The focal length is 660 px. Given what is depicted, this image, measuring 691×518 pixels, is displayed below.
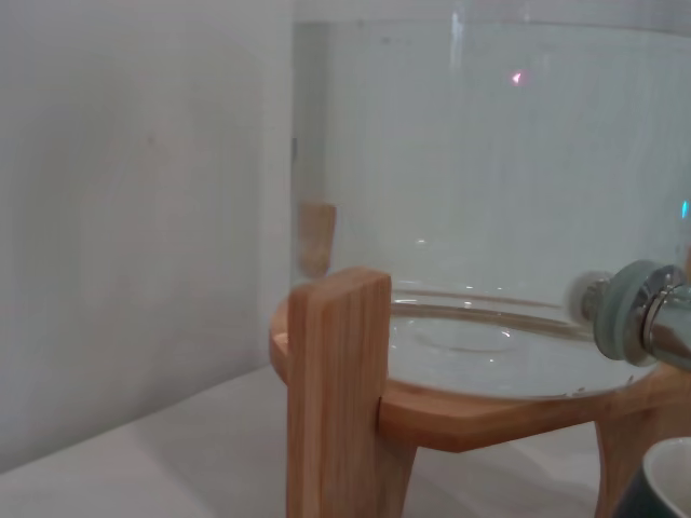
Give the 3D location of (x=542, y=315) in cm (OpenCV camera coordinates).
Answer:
(6.8, 1.8, 21.9)

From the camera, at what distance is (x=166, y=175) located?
1.254ft

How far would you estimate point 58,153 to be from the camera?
331mm

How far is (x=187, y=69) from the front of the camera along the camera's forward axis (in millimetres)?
377

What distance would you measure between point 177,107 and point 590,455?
30.3 cm

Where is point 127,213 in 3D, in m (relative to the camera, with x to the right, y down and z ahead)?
(-0.117, -0.027, 0.368)

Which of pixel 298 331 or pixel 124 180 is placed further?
pixel 124 180

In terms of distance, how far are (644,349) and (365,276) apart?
8.6cm

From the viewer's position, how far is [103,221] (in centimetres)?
35.8

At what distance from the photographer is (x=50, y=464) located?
1.133 ft

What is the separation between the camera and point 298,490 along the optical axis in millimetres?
191

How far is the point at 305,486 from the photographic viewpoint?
0.190 metres

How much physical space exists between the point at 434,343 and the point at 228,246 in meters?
0.222

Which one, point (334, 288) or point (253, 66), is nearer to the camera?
point (334, 288)

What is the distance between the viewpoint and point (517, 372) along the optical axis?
0.215m

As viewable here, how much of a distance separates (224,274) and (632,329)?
0.290 metres
